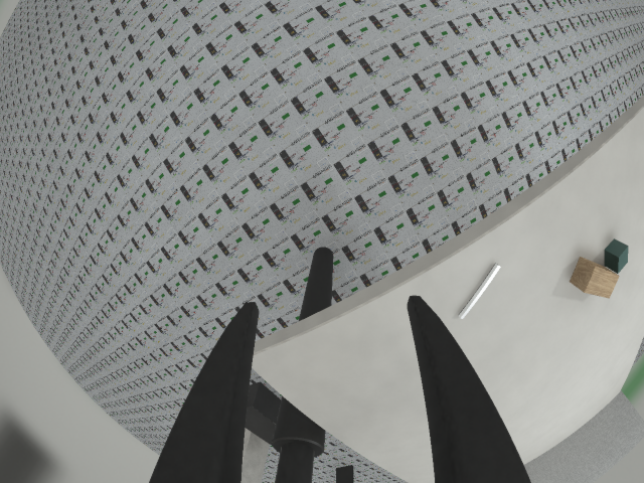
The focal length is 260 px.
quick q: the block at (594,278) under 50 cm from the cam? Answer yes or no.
yes
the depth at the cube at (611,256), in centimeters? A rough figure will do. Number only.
20
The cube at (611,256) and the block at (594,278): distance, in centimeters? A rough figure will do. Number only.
7
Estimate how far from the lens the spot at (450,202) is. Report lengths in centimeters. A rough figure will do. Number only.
104
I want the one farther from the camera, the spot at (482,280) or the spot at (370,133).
spot at (370,133)
